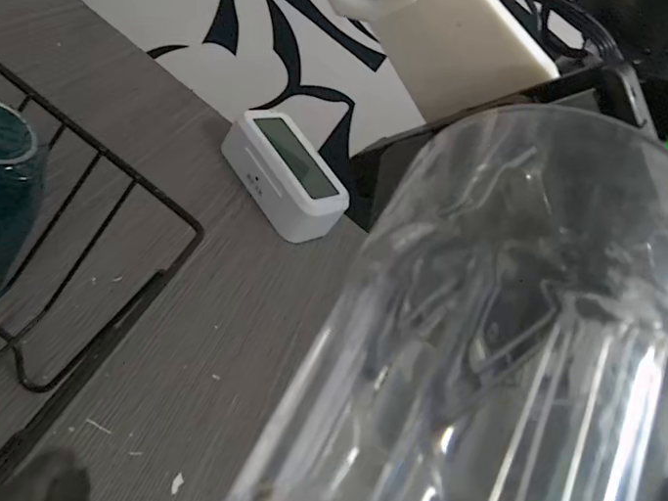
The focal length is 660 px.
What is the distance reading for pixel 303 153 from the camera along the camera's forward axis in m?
0.70

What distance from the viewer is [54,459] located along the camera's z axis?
97mm

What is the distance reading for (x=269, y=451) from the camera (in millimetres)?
101

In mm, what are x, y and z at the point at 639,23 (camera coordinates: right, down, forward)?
(114, -78, 224)

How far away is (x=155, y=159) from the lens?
62.6 centimetres

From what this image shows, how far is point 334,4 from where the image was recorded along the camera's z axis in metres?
0.19

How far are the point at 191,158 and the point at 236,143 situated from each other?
0.05 meters

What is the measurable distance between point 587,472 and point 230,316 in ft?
1.58

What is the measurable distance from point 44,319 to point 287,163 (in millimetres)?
283

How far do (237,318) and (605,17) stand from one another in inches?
15.48

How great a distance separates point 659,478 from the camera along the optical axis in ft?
0.30

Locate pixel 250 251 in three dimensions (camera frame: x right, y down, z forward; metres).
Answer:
(-0.073, -0.004, 0.623)

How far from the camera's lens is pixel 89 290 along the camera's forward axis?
1.606ft

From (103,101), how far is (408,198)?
0.57m

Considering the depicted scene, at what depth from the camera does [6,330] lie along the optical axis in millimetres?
433

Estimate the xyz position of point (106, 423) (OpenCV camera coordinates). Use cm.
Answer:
(-13.4, 9.2, 43.7)

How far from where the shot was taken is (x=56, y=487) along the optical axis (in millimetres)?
94
